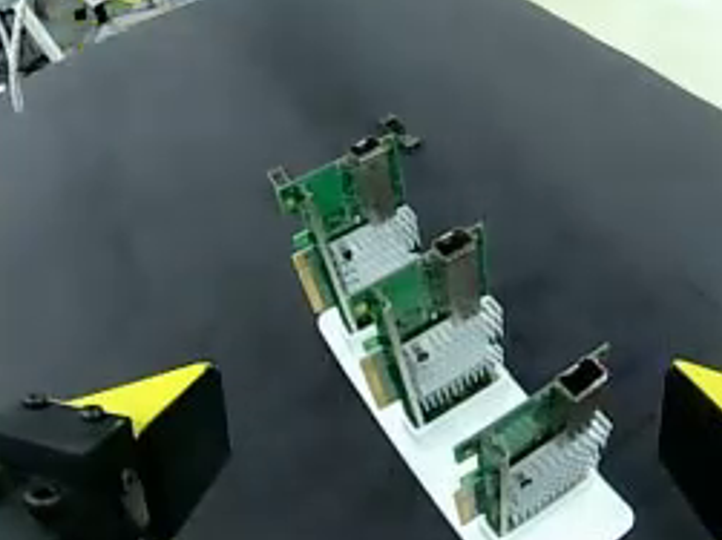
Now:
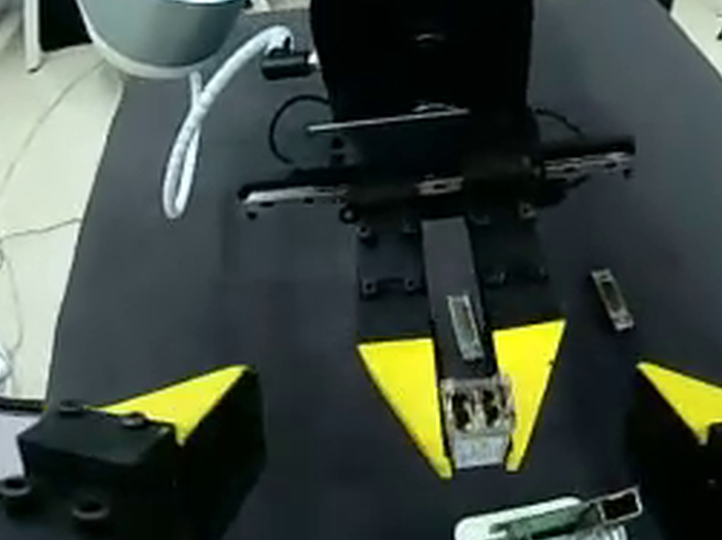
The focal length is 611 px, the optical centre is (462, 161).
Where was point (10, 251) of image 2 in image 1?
out of view
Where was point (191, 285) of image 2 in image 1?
[68, 243]
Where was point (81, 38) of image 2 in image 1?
out of view
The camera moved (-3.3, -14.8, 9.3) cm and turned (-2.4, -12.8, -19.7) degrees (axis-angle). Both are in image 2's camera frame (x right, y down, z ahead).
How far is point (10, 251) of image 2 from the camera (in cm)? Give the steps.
Match in image 1: out of view, so can't triangulate
Depth ~ 133.4 cm
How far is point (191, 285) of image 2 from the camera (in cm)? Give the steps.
Match in image 1: (68, 243)
Lens distortion: too large to triangulate
Depth ~ 43.3 cm
